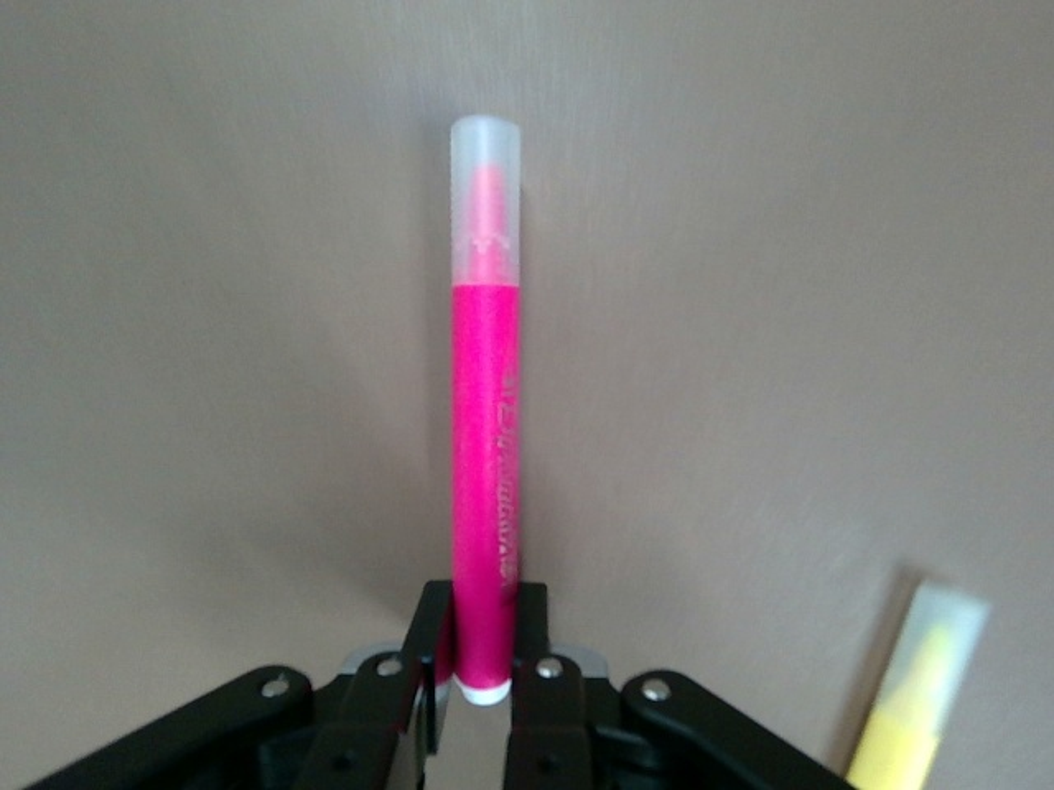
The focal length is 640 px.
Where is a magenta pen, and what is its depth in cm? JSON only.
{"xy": [486, 479], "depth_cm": 13.9}
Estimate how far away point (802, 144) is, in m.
0.157
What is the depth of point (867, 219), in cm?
15.9
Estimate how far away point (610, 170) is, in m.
0.157
